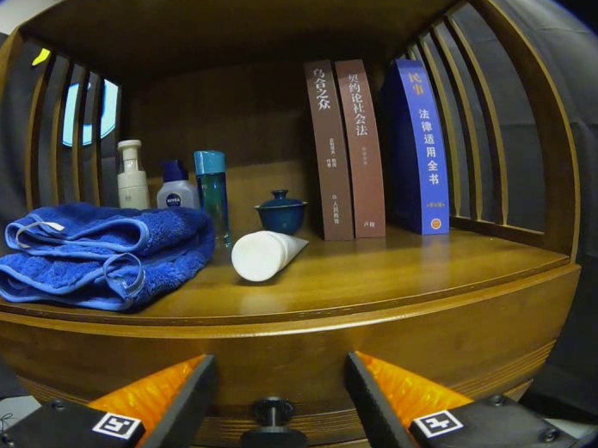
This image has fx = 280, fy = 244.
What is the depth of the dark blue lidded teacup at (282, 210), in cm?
37.9
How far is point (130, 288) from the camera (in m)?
0.146
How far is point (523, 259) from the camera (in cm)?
17.2
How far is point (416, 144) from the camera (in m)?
0.289
